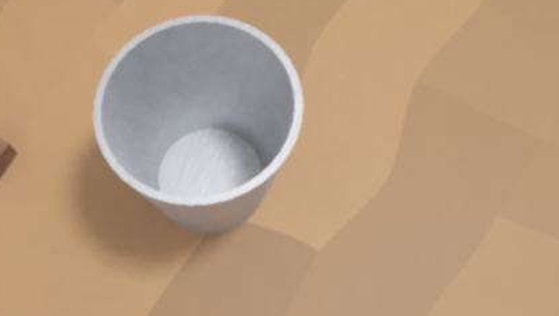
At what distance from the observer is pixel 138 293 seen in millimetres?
326

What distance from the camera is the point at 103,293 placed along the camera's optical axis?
0.325 m

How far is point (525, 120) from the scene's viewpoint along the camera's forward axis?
367mm

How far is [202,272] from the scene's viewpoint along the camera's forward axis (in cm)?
33.1

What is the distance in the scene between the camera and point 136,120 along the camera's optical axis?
309 mm

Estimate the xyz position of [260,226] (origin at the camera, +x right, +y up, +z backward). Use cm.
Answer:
(-1.0, -3.5, -34.1)

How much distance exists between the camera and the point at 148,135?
326 millimetres

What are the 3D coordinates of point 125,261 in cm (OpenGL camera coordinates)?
(-7.7, -5.2, -33.2)

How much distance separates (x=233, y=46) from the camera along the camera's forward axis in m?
0.297

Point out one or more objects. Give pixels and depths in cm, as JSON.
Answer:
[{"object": "cup", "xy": [200, 119], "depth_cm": 34.7}]

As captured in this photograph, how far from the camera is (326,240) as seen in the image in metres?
0.340
